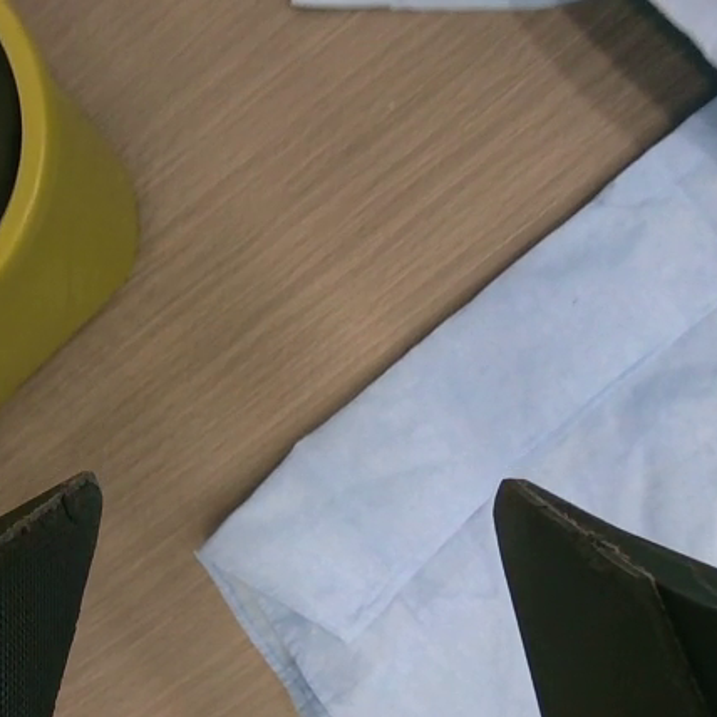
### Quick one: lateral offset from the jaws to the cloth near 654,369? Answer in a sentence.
With respect to the gripper tips, the lateral displacement of the cloth near 654,369 is 0.196 m right.

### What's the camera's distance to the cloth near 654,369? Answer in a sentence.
From the viewpoint of this photo, the cloth near 654,369 is 0.372 m away.

